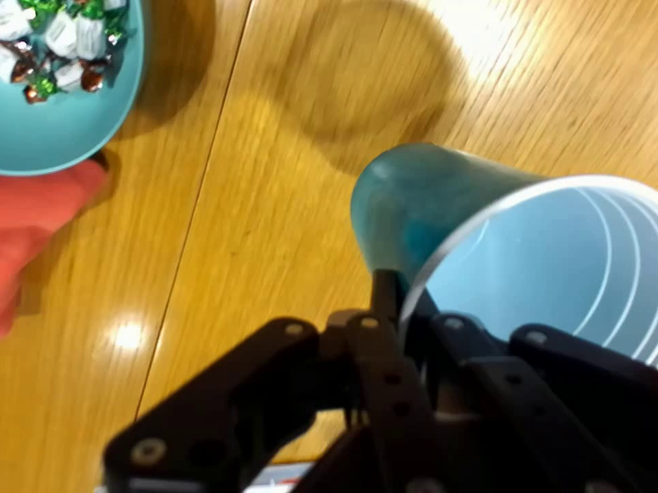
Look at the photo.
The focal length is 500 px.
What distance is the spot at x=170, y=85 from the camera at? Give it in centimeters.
30.8 centimeters
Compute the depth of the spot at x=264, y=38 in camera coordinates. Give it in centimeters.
29.5 centimeters
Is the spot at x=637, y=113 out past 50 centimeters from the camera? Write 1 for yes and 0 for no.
0
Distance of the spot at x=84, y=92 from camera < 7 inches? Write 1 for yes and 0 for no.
0
